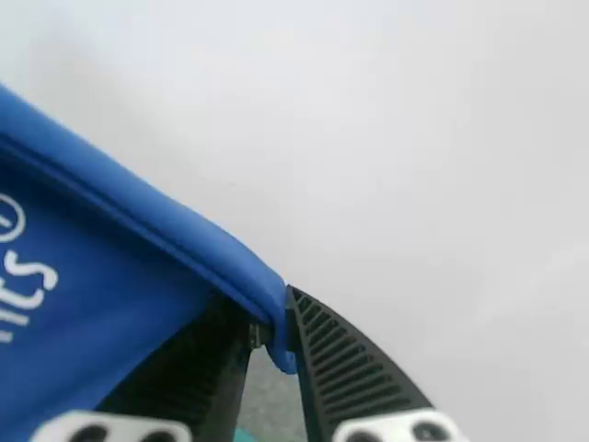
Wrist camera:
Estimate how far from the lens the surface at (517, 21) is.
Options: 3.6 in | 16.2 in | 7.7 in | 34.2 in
16.2 in
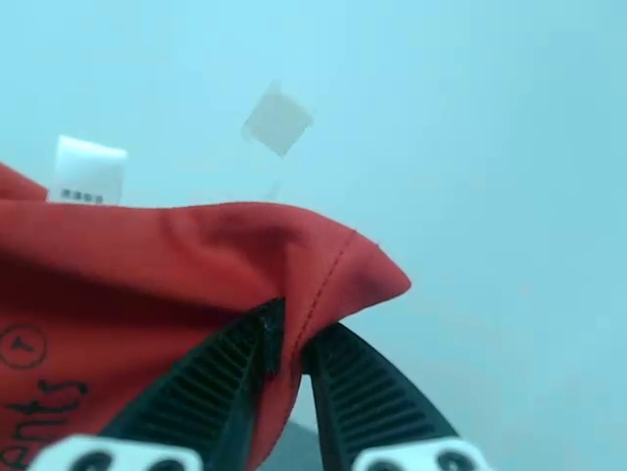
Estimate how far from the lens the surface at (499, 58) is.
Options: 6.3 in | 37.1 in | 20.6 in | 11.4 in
20.6 in
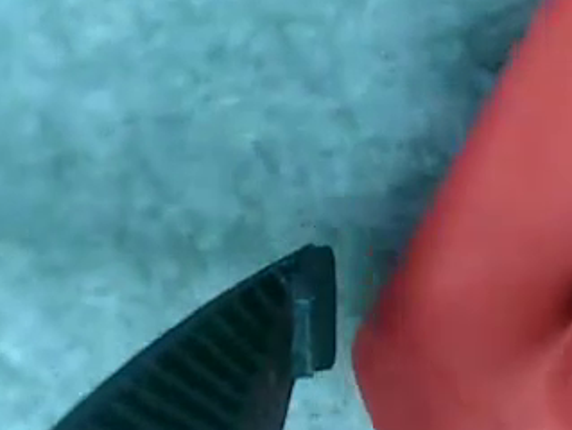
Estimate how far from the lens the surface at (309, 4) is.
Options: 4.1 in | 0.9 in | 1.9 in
4.1 in
